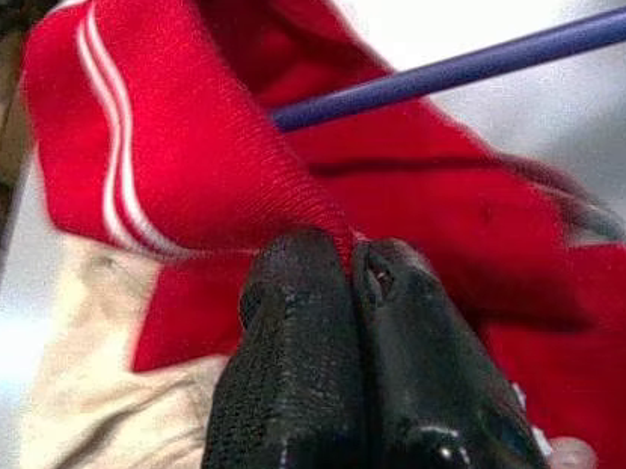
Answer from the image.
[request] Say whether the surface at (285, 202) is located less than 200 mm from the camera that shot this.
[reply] yes
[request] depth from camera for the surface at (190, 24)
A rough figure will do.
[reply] Depth: 122 mm.
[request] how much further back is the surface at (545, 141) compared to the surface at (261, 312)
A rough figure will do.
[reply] 205 mm behind.
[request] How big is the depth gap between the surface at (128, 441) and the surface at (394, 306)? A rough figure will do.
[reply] About 288 mm.
